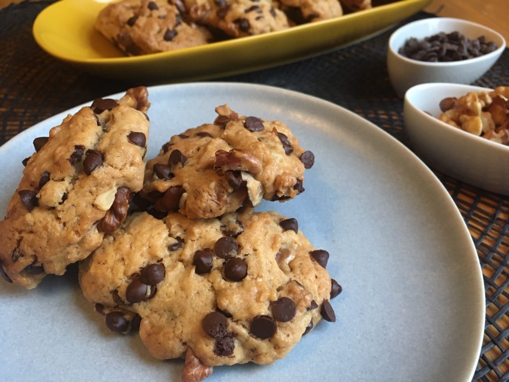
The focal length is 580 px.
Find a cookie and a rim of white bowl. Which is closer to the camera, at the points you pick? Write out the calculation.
Cookie: pixel (226, 166), depth ≈ 22.8 cm
Rim of white bowl: pixel (450, 63), depth ≈ 33.0 cm
Compare the depths: 22.8 < 33.0
Closer: cookie
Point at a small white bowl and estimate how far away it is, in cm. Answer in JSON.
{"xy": [439, 70], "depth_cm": 33.3}
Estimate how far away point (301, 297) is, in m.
0.222
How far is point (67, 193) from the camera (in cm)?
22.5
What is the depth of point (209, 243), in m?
0.230
